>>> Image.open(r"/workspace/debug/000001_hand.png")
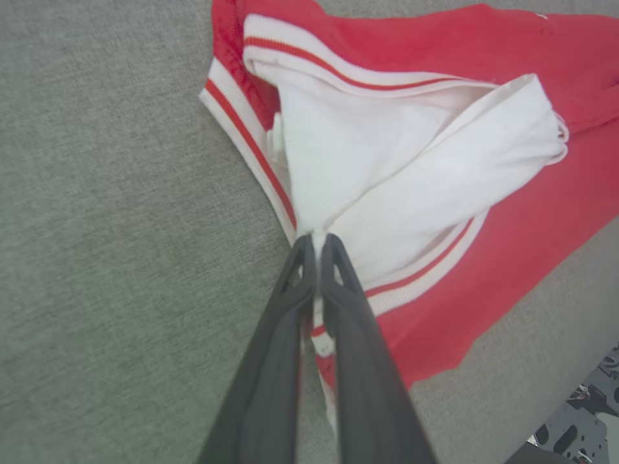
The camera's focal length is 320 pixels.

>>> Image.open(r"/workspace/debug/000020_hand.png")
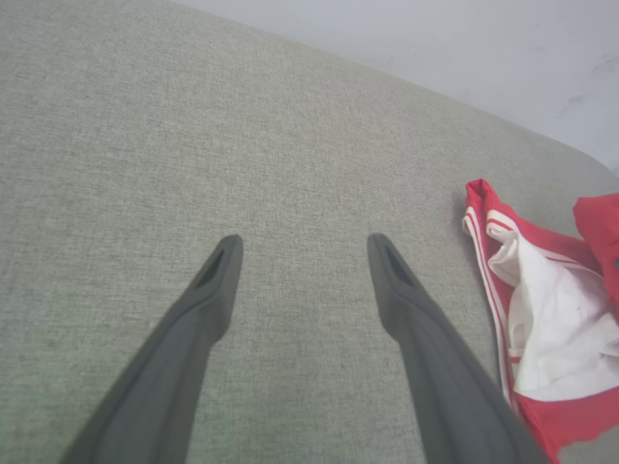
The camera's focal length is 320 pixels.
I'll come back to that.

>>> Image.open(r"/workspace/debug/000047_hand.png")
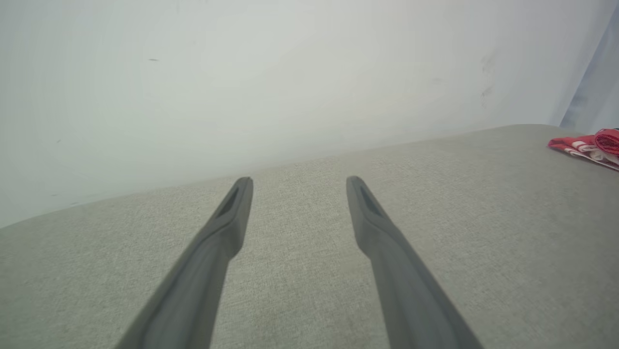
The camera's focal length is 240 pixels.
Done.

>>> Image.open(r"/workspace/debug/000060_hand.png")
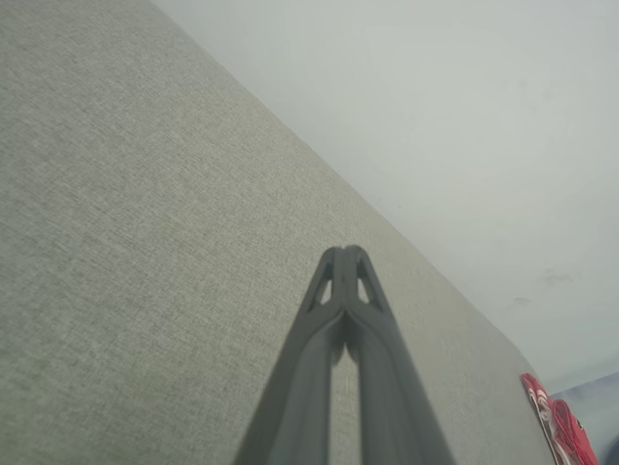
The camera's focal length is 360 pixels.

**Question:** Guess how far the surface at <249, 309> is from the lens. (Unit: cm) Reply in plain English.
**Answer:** It's about 22.4 cm away.

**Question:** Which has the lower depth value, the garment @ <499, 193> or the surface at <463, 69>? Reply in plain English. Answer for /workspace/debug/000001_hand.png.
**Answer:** The garment @ <499, 193> is closest.

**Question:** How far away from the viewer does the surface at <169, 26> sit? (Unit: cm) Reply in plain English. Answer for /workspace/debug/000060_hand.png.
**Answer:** The surface at <169, 26> sits about 36.9 cm away.

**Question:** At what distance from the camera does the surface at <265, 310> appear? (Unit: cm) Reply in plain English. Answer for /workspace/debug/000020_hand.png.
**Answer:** It's 16.0 cm away.

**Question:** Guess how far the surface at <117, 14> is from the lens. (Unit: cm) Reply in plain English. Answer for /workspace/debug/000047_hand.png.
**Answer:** The depth is 36.2 cm.

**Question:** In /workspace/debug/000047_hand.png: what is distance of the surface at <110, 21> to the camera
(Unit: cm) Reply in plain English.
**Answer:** Somewhere near 36.3 cm.

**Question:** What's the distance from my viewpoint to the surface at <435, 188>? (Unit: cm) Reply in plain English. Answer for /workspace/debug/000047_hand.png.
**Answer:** 29.9 cm or so.

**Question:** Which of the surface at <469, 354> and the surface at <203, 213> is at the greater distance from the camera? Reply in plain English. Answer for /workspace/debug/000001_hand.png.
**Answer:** The surface at <469, 354>, it's more distant.

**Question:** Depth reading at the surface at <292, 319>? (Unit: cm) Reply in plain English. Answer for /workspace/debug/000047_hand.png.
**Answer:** It's 16.9 cm away.

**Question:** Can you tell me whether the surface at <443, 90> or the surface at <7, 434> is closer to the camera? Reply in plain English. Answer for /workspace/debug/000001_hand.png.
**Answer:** Should be the surface at <7, 434>.

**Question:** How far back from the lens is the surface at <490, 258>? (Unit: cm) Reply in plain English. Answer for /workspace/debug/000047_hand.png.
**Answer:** 20.6 cm or so.

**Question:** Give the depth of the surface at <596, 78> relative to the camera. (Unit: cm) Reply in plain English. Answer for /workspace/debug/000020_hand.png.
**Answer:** Somewhere near 65.9 cm.

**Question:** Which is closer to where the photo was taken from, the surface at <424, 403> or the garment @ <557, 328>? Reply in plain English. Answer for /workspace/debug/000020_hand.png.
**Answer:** The surface at <424, 403>.

